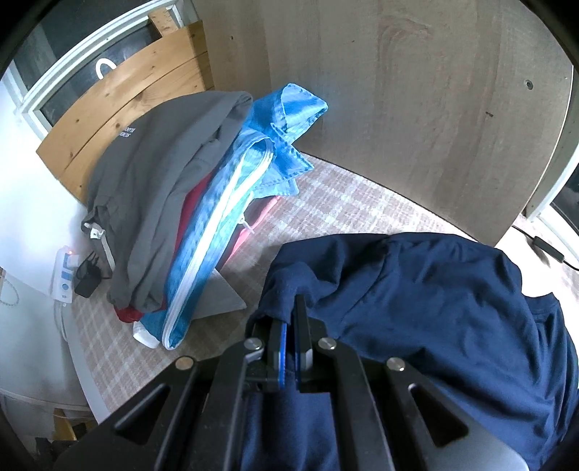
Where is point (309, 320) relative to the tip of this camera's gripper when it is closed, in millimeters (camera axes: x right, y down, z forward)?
(8, -1, -32)

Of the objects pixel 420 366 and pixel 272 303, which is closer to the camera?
pixel 272 303

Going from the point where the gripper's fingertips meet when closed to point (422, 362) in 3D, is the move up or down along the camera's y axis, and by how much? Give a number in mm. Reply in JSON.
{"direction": "down", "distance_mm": 77}

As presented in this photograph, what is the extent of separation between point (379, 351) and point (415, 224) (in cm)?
16.4

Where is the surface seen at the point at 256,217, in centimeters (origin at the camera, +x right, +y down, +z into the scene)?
(-4.3, -3.2, 29.2)

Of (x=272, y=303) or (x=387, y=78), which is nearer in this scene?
(x=272, y=303)

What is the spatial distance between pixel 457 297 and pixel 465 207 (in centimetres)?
12.0

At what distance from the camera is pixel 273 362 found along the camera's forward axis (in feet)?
0.236

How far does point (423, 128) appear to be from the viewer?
7.64 inches

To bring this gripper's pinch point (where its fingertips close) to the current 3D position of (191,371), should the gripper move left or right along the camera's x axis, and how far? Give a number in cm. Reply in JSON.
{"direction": "left", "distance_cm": 3.4}

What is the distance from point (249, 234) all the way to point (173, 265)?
11.7 centimetres

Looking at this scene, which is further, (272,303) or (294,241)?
(294,241)

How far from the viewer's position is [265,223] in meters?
0.293

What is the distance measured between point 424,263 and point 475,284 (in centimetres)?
7.3

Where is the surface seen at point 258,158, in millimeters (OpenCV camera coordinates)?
(-32, -85, 216)

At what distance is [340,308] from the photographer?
195 millimetres

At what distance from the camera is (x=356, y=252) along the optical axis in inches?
9.05

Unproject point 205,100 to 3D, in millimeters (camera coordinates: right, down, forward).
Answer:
(-96, -160, 204)

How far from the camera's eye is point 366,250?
8.97 inches

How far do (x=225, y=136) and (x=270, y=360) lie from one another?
205mm

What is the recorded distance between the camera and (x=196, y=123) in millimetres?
193

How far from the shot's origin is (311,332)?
8.8 cm

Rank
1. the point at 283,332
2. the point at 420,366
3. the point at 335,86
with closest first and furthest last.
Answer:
the point at 283,332 < the point at 420,366 < the point at 335,86

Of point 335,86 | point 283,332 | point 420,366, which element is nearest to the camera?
point 283,332

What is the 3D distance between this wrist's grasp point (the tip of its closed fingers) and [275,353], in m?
0.054

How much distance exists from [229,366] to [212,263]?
161 mm

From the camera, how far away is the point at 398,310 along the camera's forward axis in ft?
0.641
